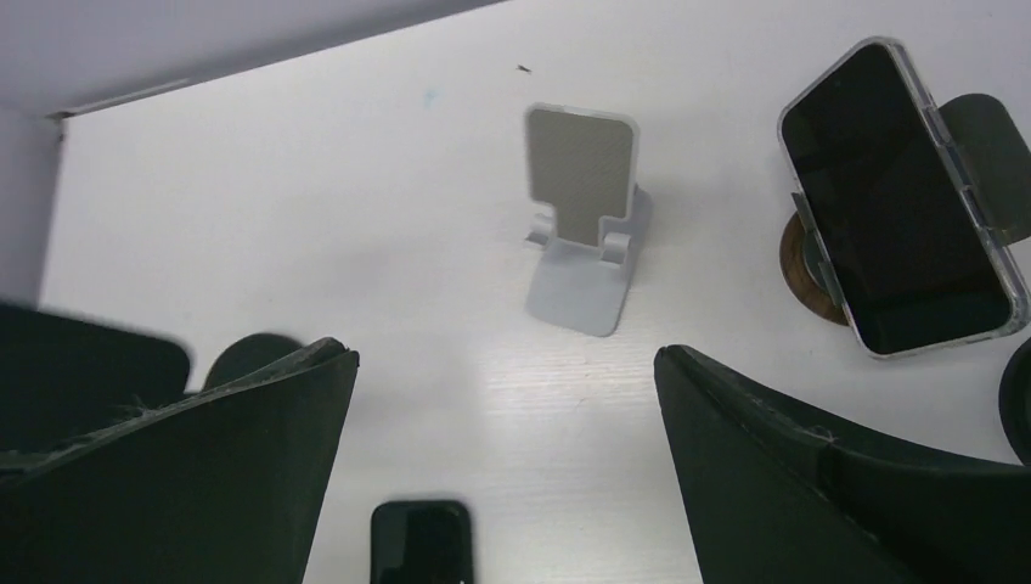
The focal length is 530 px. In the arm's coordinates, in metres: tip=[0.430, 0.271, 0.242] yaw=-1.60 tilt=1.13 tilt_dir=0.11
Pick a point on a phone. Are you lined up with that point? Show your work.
Phone: at (925, 273)
Where the gripper would land if lowered vertically: (603, 389)
Gap right in the picture ≈ 0.161 m
Gap up in the picture ≈ 0.046 m
Picture right, in the arm's axes = (cos(yaw), sin(yaw)) = (cos(-1.60), sin(-1.60)) = (-0.029, -1.000)
Picture up, in the arm's axes = (-sin(yaw), cos(yaw)) = (1.000, -0.029)
Move = gap right * picture right + gap up * picture up = 0.161 * (-0.029, -1.000) + 0.046 * (1.000, -0.029) = (0.041, -0.162) m
Goal = tip + move = (0.430, 0.271) + (0.041, -0.162) = (0.471, 0.109) m
Length of the move = sqrt(0.041^2 + (-0.162)^2) = 0.167 m
Lined up (within 0.02 m)? 0.167 >= 0.02, so no
